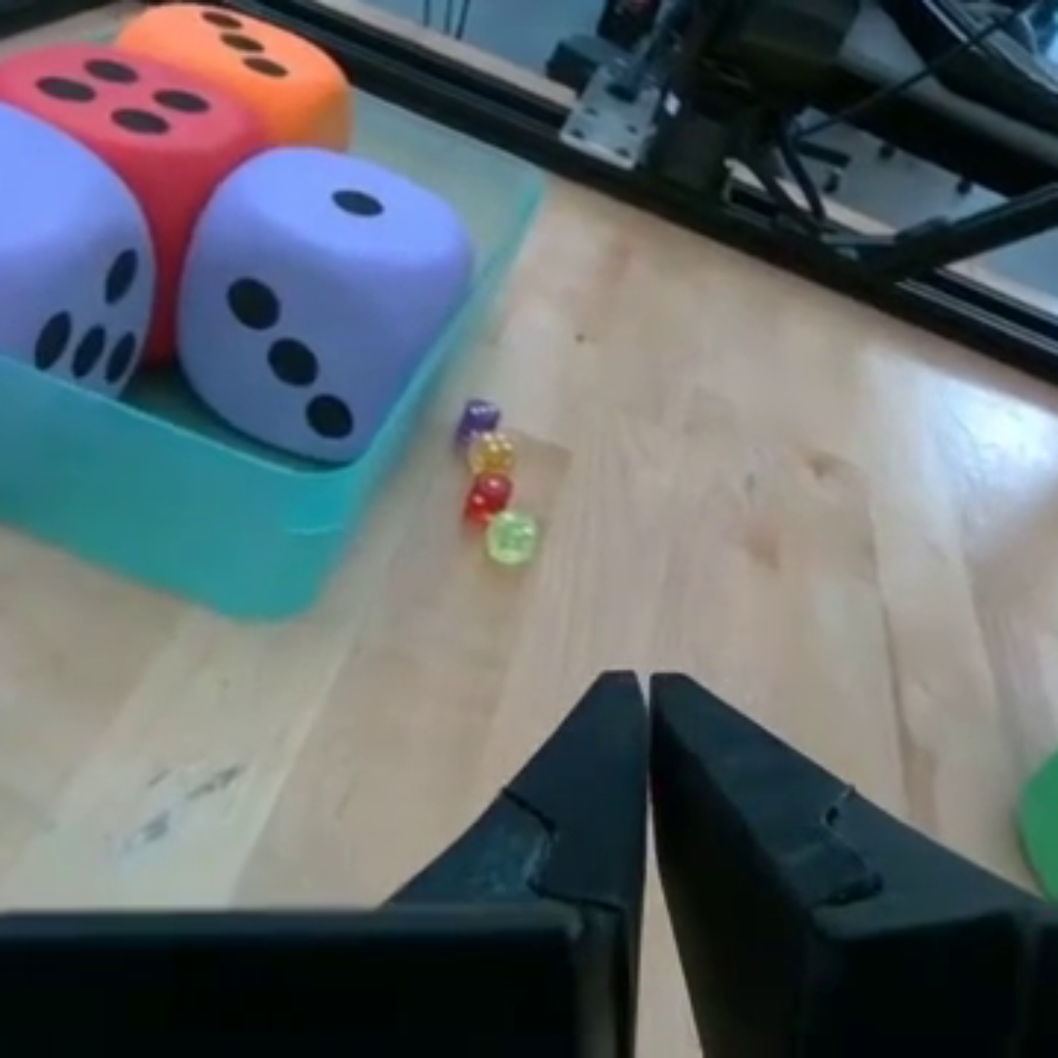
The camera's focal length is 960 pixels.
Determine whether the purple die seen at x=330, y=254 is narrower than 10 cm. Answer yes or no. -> yes
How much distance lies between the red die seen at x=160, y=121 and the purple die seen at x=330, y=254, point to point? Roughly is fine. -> 7 cm
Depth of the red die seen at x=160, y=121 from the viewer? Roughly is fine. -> 30 cm
